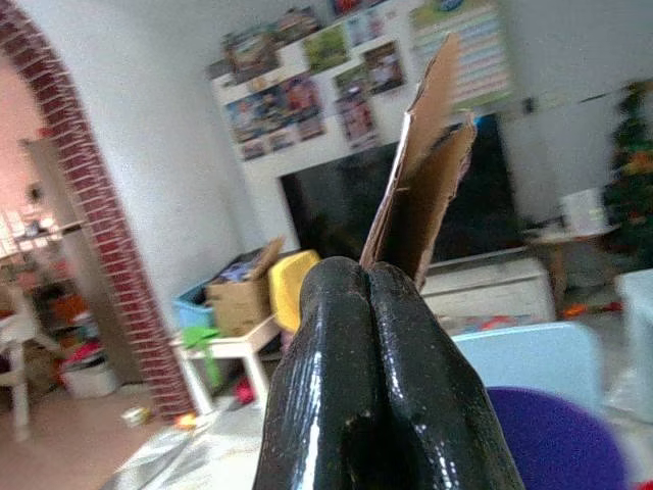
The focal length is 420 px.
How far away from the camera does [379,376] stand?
0.06 metres

